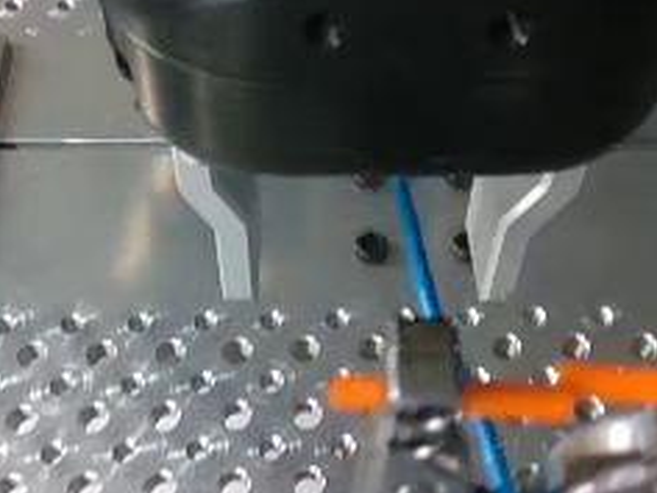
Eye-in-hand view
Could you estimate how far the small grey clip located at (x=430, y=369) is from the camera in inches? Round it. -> The distance between the lens and the small grey clip located at (x=430, y=369) is 3in.
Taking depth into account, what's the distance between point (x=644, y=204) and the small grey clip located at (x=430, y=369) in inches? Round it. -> Measured point to point, point (x=644, y=204) and the small grey clip located at (x=430, y=369) are 9in apart.
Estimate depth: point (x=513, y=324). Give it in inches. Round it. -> From the lens, point (x=513, y=324) is about 10in away.
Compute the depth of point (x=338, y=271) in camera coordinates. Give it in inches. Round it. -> The z-distance from the camera to point (x=338, y=271) is 10in.
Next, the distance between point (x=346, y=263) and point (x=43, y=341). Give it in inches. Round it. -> The Euclidean distance from point (x=346, y=263) to point (x=43, y=341) measures 4in.
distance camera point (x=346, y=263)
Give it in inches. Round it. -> Point (x=346, y=263) sits 11in from the camera.
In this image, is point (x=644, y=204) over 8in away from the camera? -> yes
